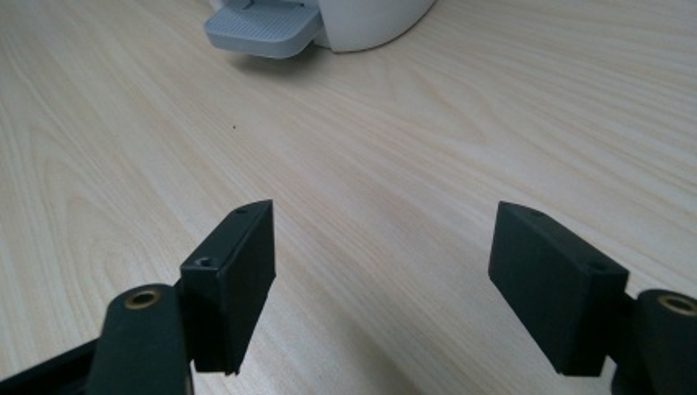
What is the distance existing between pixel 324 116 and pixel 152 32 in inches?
7.21

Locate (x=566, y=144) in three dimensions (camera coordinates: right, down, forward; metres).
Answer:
(0.101, -0.025, 0.165)

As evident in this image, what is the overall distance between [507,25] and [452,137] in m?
0.098

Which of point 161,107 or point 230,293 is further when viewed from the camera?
point 161,107

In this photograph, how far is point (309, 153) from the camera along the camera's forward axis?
0.186 m

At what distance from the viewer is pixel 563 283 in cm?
7.1

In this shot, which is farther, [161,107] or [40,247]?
[161,107]

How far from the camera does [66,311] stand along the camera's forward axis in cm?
15.7

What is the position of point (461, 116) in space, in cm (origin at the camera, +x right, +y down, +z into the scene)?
(5.8, -4.2, 18.4)

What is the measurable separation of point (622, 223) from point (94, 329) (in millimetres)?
221

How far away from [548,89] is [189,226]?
0.194m

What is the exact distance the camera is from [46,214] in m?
0.190

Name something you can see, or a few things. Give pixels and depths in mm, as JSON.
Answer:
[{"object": "pedal", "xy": [265, 27], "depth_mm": 201}]

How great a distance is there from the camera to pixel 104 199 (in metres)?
0.190

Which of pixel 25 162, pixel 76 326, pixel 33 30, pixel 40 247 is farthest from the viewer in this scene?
pixel 33 30

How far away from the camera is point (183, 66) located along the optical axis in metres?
0.247

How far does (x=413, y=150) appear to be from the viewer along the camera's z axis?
0.579 ft

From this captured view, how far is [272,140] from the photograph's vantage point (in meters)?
0.195
